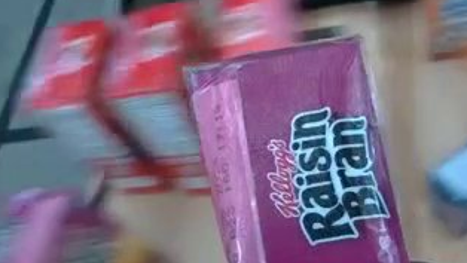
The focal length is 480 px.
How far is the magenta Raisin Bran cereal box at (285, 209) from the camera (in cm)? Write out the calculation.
Actual span ≈ 3.8 cm
Endpoints: (219, 221), (392, 191)
Apparent span = sqrt((392 - 219)^2 + (221 - 191)^2) = 176 px
Distance = focal length * actual span / apparent span = 480 * 3.8 / 176 = 10.4 cm
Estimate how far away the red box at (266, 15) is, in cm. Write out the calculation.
Actual span ≈ 4.3 cm
Endpoints: (221, 25), (295, 10)
Apparent span = sqrt((295 - 221)^2 + (25 - 10)^2) = 76 px
Distance = focal length * actual span / apparent span = 480 * 4.3 / 76 = 27.2 cm
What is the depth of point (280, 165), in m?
0.105
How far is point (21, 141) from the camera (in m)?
2.013
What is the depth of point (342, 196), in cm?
10.2
